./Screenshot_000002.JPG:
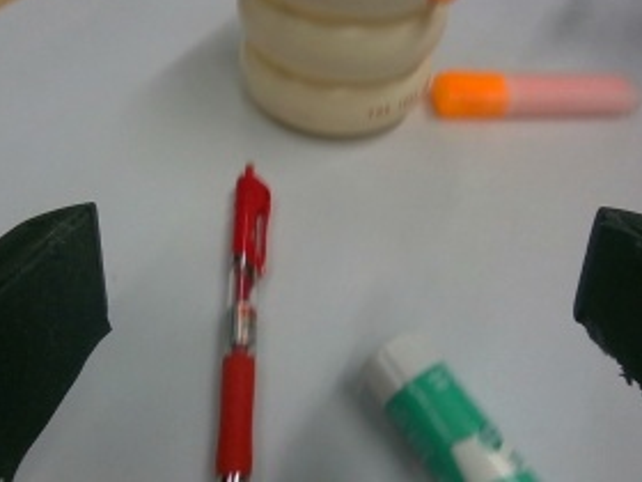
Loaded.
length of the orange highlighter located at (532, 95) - 11.8 cm
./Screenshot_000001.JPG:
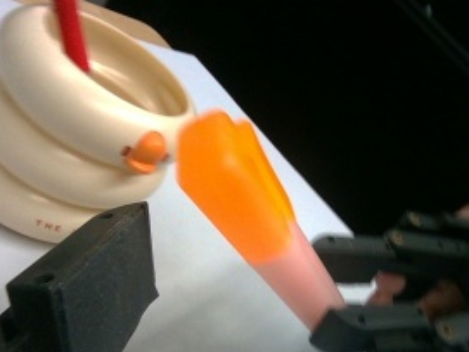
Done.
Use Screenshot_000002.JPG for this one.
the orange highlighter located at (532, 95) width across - 2.4 cm
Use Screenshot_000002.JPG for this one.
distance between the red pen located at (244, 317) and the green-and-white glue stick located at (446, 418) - 7.6 cm
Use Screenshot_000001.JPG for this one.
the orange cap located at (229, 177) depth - 8.9 cm
